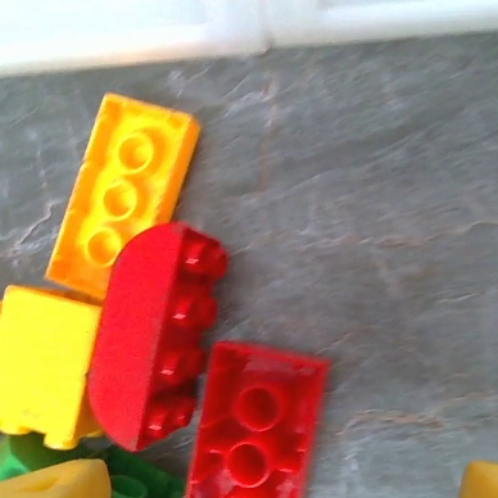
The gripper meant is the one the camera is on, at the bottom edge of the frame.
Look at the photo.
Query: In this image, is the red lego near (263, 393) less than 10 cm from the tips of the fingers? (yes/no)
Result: yes
